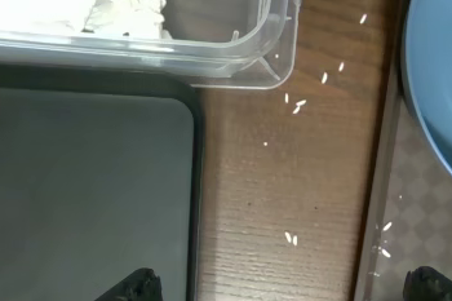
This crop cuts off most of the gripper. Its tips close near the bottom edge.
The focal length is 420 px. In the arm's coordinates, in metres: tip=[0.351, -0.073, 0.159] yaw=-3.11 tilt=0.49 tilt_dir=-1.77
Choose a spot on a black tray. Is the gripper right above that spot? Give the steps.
Black tray: pixel (47, 155)
Spot straight below the gripper: (246, 202)
Error right in the picture ~ -0.118 m
Error up in the picture ~ 0.028 m
Picture right, in the arm's axes = (cos(yaw), sin(yaw)) = (cos(-3.11), sin(-3.11)) = (-1.000, -0.032)
Picture up, in the arm's axes = (-sin(yaw), cos(yaw)) = (0.032, -1.000)
Move = error right * picture right + error up * picture up = -0.118 * (-1.000, -0.032) + 0.028 * (0.032, -1.000) = (0.119, -0.024) m
Target = tip + move = (0.351, -0.073) + (0.119, -0.024) = (0.470, -0.097) m
Length of the move = sqrt(0.119**2 + (-0.024)**2) = 0.121 m
Lined up (within 0.02 m)? 0.121 >= 0.02, so no
